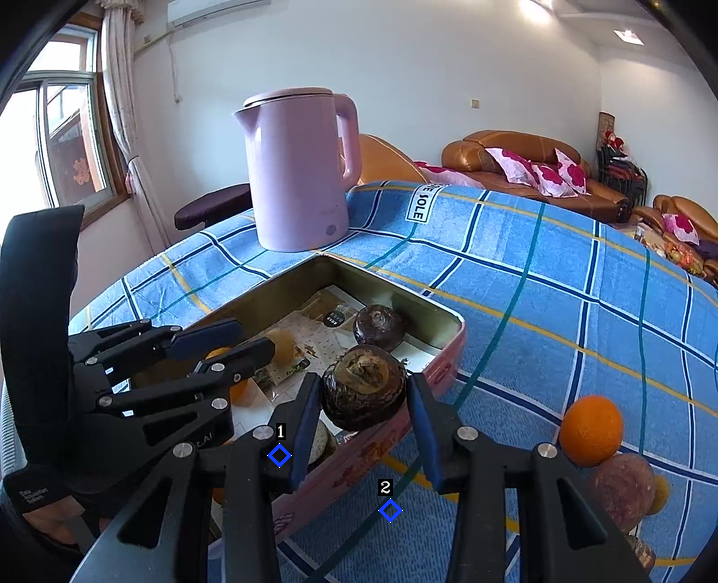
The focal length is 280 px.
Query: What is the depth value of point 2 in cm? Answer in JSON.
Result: {"answer_cm": 11.7}
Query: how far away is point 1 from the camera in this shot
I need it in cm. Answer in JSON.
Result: {"answer_cm": 6.9}
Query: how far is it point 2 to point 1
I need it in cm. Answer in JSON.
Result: {"answer_cm": 8.9}
